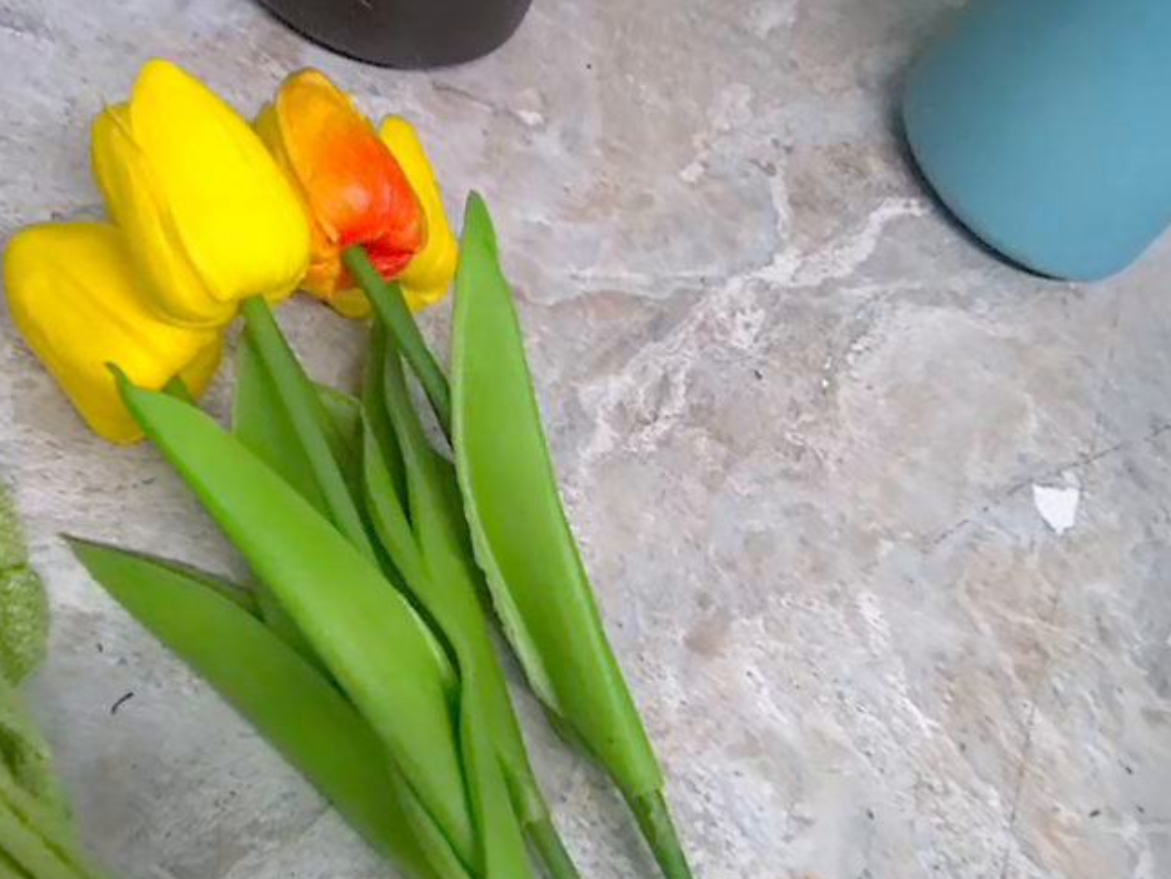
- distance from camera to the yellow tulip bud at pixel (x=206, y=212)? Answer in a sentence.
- Seen from the camera, the yellow tulip bud at pixel (x=206, y=212) lies at a depth of 22.5 centimetres.
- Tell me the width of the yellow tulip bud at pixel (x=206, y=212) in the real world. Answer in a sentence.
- For the yellow tulip bud at pixel (x=206, y=212), the width is 3.2 centimetres.
